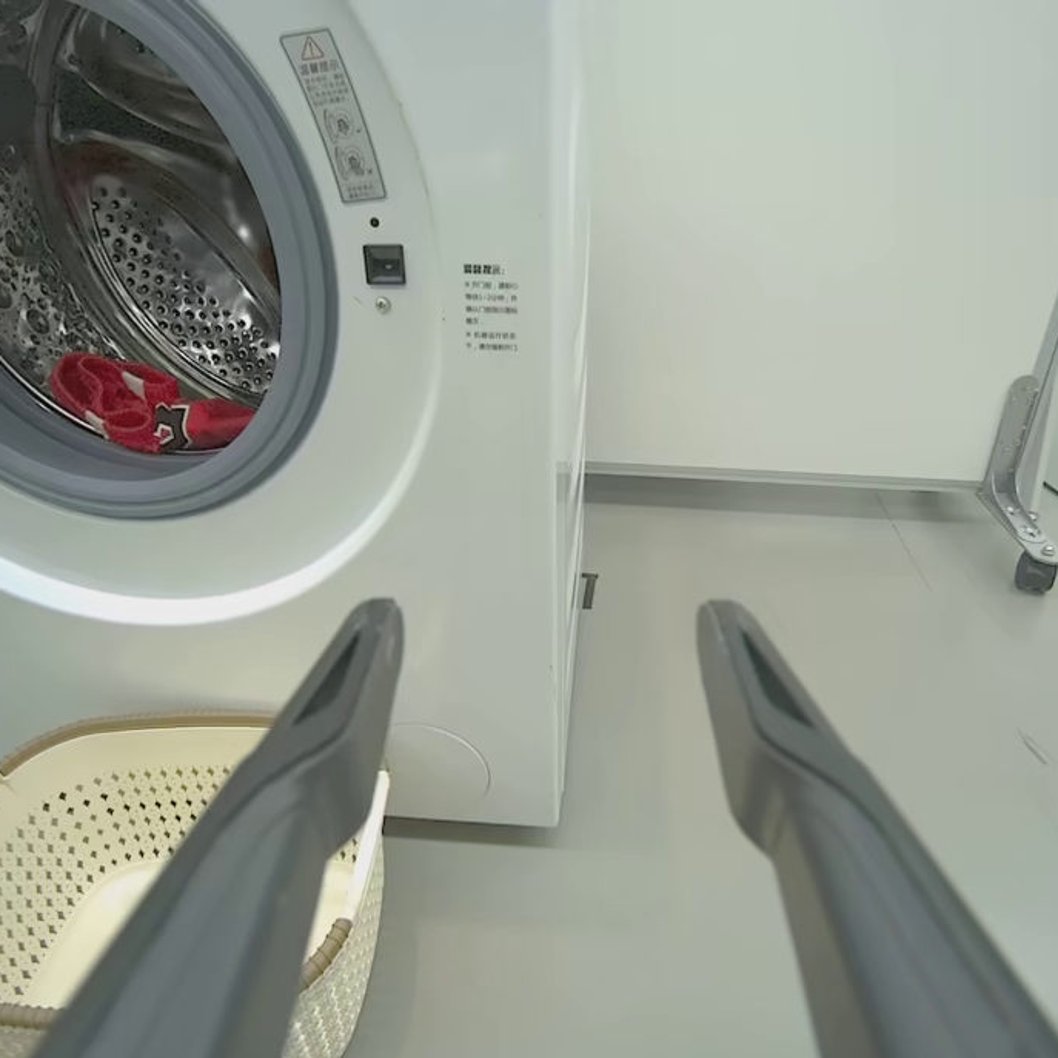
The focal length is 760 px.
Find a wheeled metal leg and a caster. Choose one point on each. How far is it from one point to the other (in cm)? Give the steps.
Wheeled metal leg: at (1017, 444), depth ≈ 95.5 cm
Caster: at (1037, 572), depth ≈ 87.7 cm
Gap in the image plane ≈ 16.3 cm
Depth gap = 95.5 - 87.7 = 7.8 cm
Straight-line distance = sqrt(gap in the image plane^2 + depth gap^2) = sqrt(16.3^2 + 7.8^2) = 18.1 cm
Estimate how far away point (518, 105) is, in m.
0.327
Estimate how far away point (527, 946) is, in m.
0.519
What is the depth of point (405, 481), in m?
0.430
